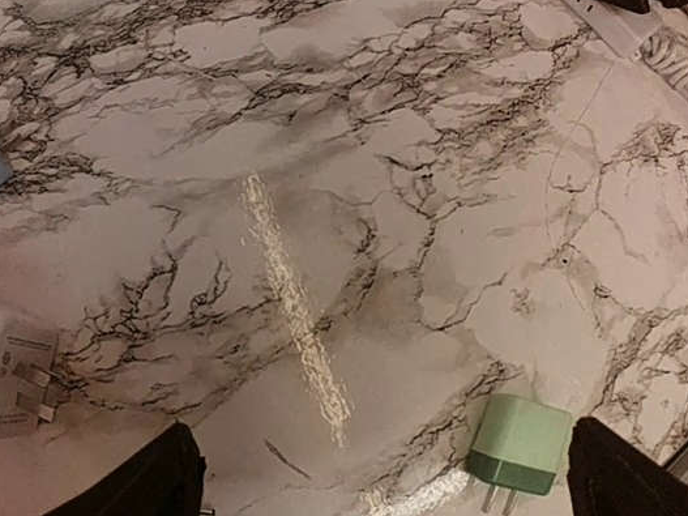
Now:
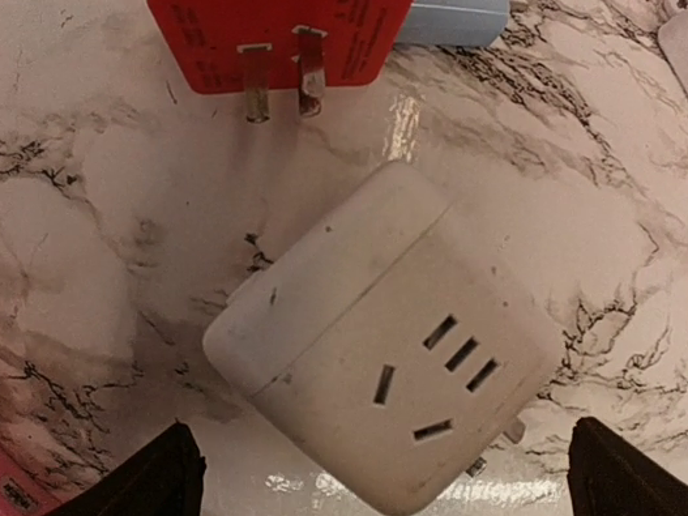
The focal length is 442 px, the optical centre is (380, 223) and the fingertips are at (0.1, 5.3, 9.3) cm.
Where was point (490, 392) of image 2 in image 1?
out of view
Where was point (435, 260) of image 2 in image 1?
out of view
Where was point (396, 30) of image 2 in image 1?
out of view
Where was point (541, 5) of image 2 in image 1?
[48, 117]
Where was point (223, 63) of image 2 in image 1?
out of view
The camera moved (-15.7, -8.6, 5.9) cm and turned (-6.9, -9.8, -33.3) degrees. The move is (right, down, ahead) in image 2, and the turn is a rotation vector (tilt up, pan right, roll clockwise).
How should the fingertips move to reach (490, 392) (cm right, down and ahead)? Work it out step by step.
Same point in image 1: out of view, so can't triangulate
Depth by eye ~ 8.1 cm
Right of the camera ~ 2.2 cm
Down from the camera ~ 3.3 cm
Offset = (right, down, depth) - fingertips = (2.2, 3.3, 8.1) - (0.1, 5.3, 9.3) = (2.1, -2.0, -1.2) cm
Between the fingers? no
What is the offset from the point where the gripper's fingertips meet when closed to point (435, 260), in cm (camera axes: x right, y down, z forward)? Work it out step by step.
Same point in image 1: out of view, so can't triangulate
Depth by eye ~ 8.1 cm
Right of the camera = (x - centre x) * depth / focal length = (435 - 380) * 8.1 / 442 = 1.0 cm
Down from the camera = (y - centre y) * depth / focal length = (260 - 223) * 8.1 / 442 = 0.7 cm
Offset = (right, down, depth) - fingertips = (1.0, 0.7, 8.1) - (0.1, 5.3, 9.3) = (0.9, -4.6, -1.2) cm
Between the fingers? no
